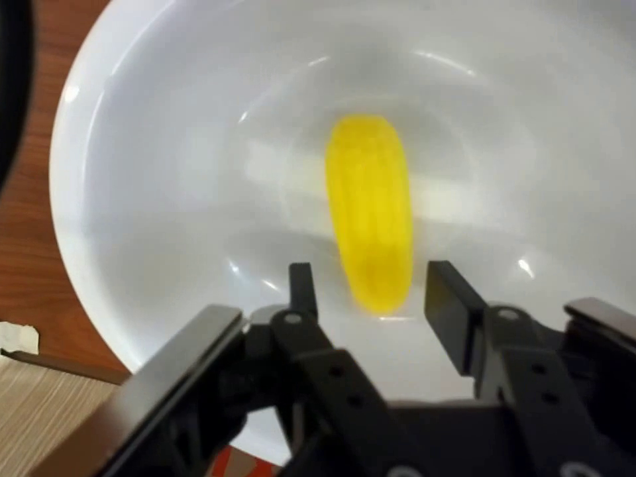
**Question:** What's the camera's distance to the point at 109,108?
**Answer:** 15.7 cm

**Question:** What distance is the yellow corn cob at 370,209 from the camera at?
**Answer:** 18.9 cm

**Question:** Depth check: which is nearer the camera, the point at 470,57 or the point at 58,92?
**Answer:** the point at 470,57

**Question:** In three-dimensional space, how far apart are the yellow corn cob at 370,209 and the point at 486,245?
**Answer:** 6.1 cm

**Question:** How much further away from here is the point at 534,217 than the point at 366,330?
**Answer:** 8.1 cm

